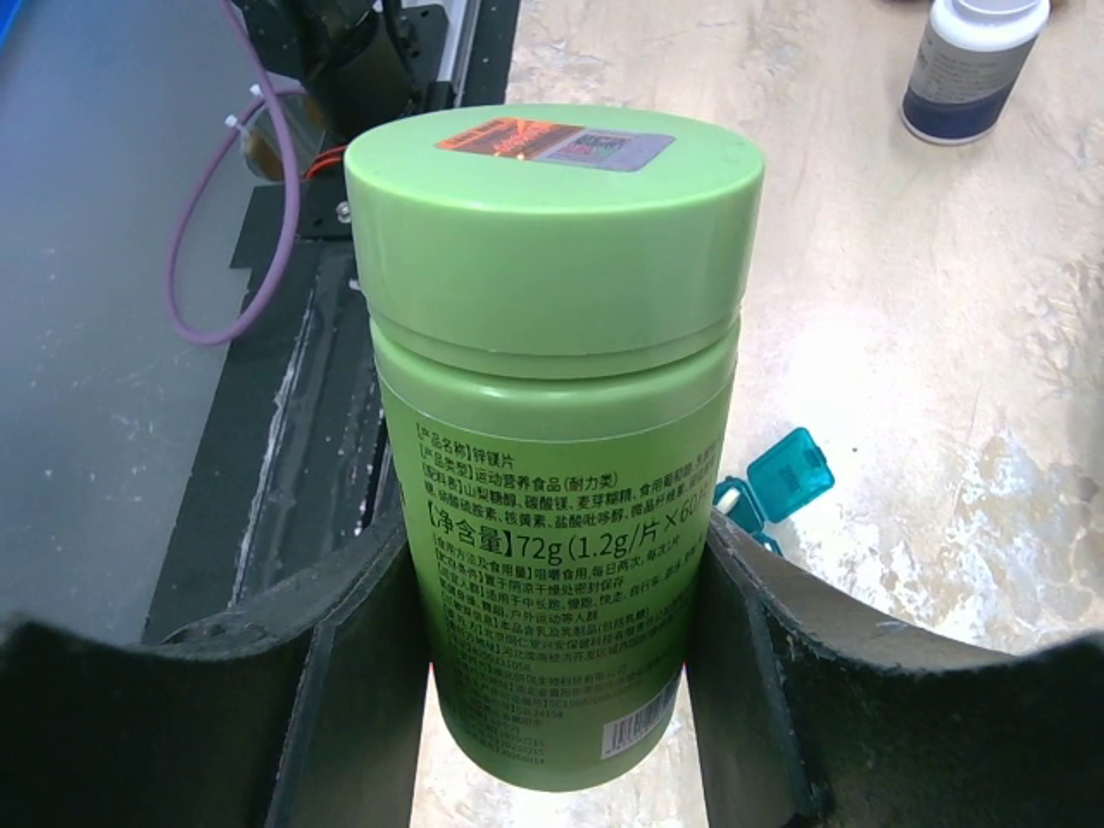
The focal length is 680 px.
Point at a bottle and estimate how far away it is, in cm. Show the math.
Pixel: (975, 43)
Edges: (920, 50), (1014, 79)
Apparent span = √((1014 - 920)² + (79 - 50)²) = 98 px
Actual span ≈ 4.7 cm
Depth = focal length × actual span / apparent span = 680 × 4.7 / 98 = 32.6 cm
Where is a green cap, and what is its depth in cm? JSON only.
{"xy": [542, 242], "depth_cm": 6.2}
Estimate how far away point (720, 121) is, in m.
0.404
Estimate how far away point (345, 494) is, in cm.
36.0
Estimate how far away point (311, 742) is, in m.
0.067
